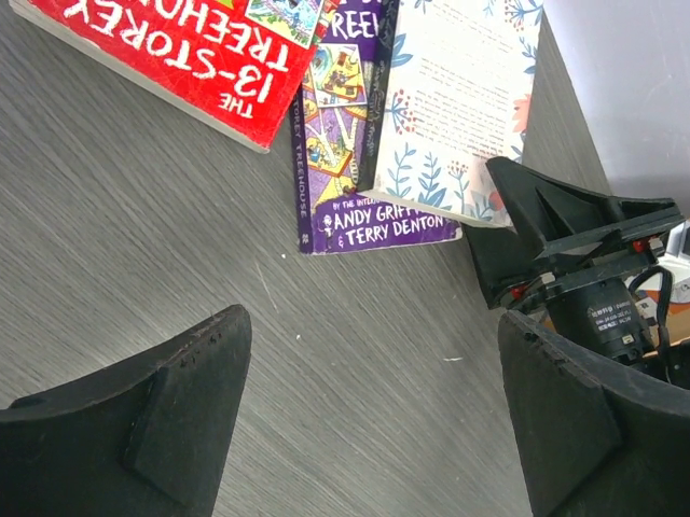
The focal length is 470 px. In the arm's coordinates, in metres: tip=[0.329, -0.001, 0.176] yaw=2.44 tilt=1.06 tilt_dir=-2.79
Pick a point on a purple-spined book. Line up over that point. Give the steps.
Purple-spined book: pixel (347, 221)
Spot straight below the gripper: (195, 290)
Offset right in the image ≈ 0.091 m
Offset up in the image ≈ 0.043 m
Image right, in the arm's axes = (cos(yaw), sin(yaw)) = (cos(2.44), sin(2.44)) = (-0.764, 0.645)
Image up, in the arm's axes = (-sin(yaw), cos(yaw)) = (-0.645, -0.764)
Move = offset right × image right + offset up × image up = 0.091 × (-0.764, 0.645) + 0.043 × (-0.645, -0.764) = (-0.097, 0.026) m
Target = tip + move = (0.329, -0.001) + (-0.097, 0.026) = (0.232, 0.025) m
Length of the move = √((-0.097)² + 0.026²) = 0.100 m
Lined up to begin with (within 0.02 m)? 0.100 ≥ 0.02, so no
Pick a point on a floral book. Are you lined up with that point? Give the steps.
Floral book: pixel (452, 81)
Spot straight below the gripper: (195, 290)
Offset right in the image ≈ 0.155 m
Offset up in the image ≈ 0.142 m
Image right, in the arm's axes = (cos(yaw), sin(yaw)) = (cos(2.44), sin(2.44)) = (-0.764, 0.645)
Image up, in the arm's axes = (-sin(yaw), cos(yaw)) = (-0.645, -0.764)
Move = offset right × image right + offset up × image up = 0.155 × (-0.764, 0.645) + 0.142 × (-0.645, -0.764) = (-0.210, -0.009) m
Target = tip + move = (0.329, -0.001) + (-0.210, -0.009) = (0.119, -0.010) m
Length of the move = √((-0.210)² + (-0.009)²) = 0.210 m
Lined up (within 0.02 m)? 0.210 ≥ 0.02, so no
